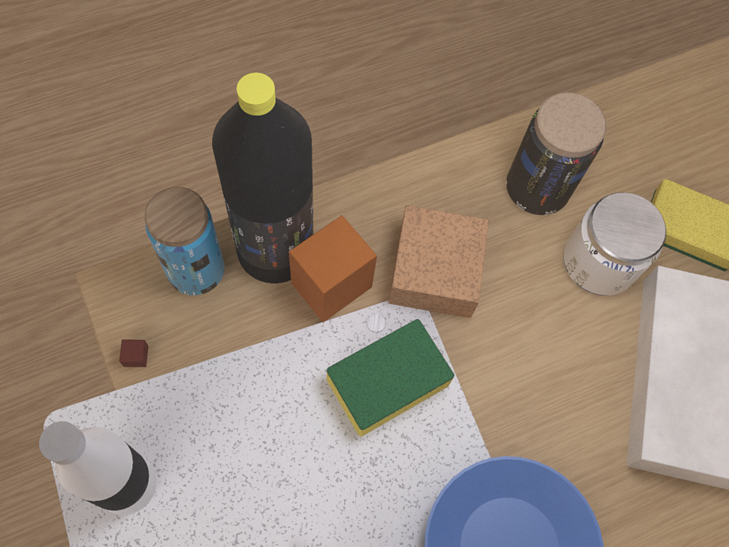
- please estimate depth for the box at pixel [439, 261]
Tell me briefly.
- Close to 882 mm.
- please estimate depth for the sponge at pixel [389, 377]
Tell me briefly.
- Close to 842 mm.
- please estimate depth for the bottle at pixel [99, 467]
Tell me briefly.
- Close to 667 mm.
- please estimate depth for the jar at pixel [555, 152]
Tell me briefly.
- Close to 847 mm.
- please estimate depth for pixel [681, 201]
Tell me briefly.
- Close to 955 mm.
